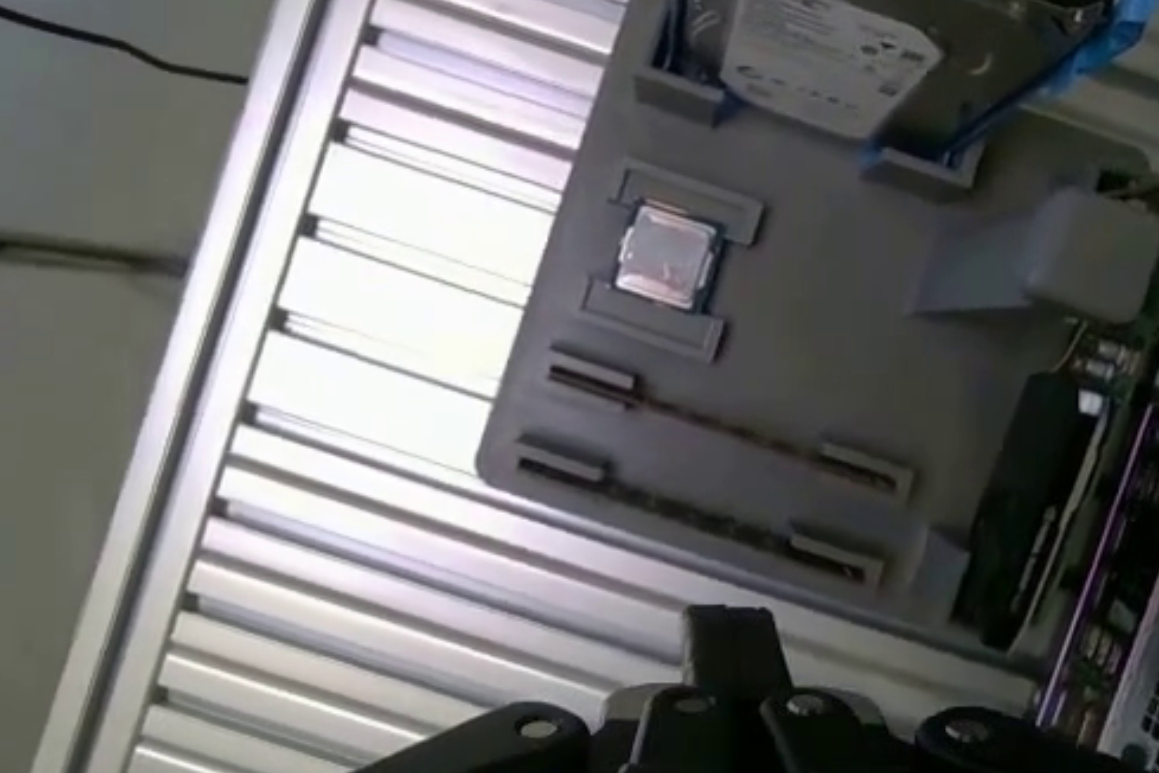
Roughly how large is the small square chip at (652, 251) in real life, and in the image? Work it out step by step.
Physical size ≈ 3.6 cm
Edge pixels: (621, 241), (711, 271)
Size in pixels = sqrt((711 - 621)^2 + (271 - 241)^2) = 95 px
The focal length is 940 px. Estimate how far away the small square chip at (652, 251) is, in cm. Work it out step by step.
Distance from the camera = focal length * physical size / size in pixels = 940 * 3.6 / 95 = 35.6 cm
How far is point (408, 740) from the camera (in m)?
0.38
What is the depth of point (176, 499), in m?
0.37
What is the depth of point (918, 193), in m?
0.36
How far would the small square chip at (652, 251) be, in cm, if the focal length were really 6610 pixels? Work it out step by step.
Distance from the camera = focal length * physical size / size in pixels = 6610 * 3.6 / 95 = 250.5 cm
